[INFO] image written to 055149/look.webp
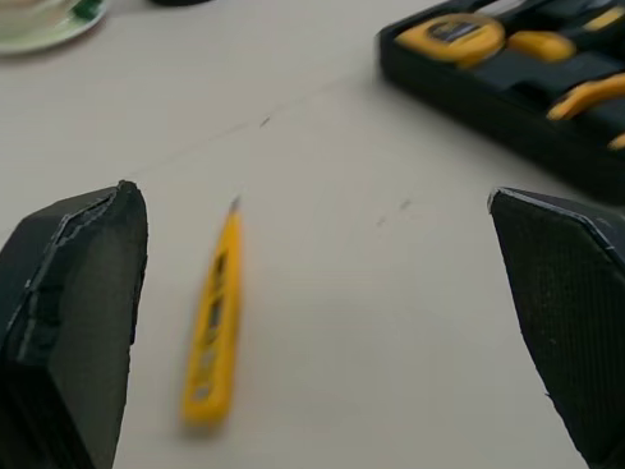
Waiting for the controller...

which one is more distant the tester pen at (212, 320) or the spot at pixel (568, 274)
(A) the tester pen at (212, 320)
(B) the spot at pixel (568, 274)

(A)

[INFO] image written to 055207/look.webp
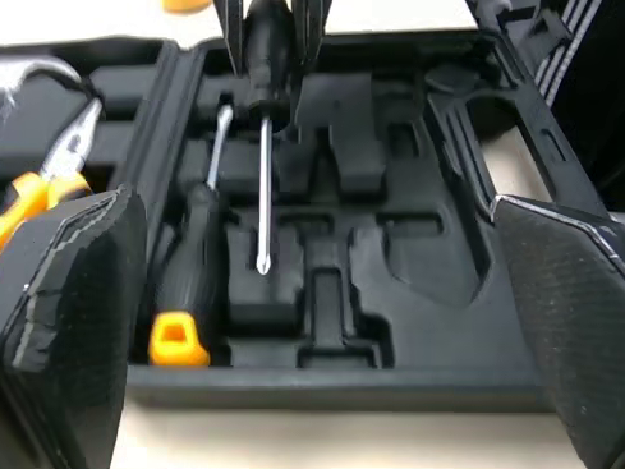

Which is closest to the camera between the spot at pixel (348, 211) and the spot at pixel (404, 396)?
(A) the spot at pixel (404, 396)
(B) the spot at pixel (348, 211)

(A)

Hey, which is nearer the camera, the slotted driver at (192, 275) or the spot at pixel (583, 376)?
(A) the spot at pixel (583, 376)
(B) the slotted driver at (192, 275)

(A)

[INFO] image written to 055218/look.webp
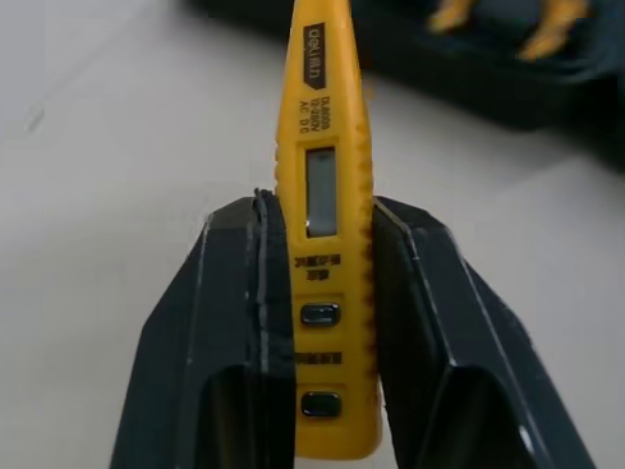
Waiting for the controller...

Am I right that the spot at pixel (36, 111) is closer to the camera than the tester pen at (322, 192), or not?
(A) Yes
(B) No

(B)

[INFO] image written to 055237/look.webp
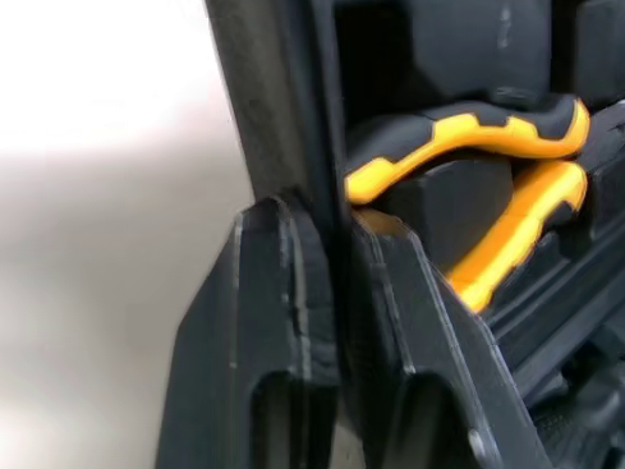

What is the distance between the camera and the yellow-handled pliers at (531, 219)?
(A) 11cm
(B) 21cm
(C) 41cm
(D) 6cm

(A)

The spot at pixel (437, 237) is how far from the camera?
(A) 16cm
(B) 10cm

(B)

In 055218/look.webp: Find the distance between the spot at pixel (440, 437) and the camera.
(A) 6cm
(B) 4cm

(A)

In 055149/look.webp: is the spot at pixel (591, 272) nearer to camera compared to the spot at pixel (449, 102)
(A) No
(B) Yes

(B)

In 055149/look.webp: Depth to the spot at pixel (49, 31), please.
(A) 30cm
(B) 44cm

(B)

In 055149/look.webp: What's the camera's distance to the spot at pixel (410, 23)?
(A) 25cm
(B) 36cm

(B)

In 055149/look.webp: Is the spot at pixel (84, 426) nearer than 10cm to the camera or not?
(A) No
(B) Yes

(B)

